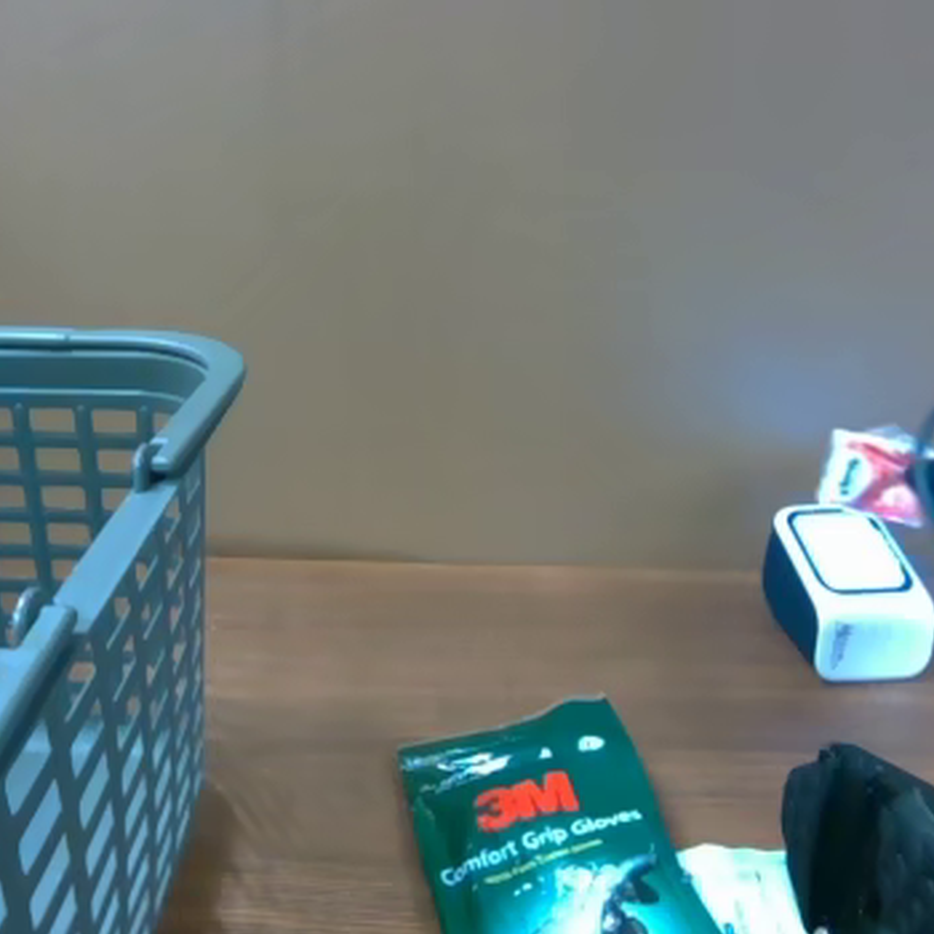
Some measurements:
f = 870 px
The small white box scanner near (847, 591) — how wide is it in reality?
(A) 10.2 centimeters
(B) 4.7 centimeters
A
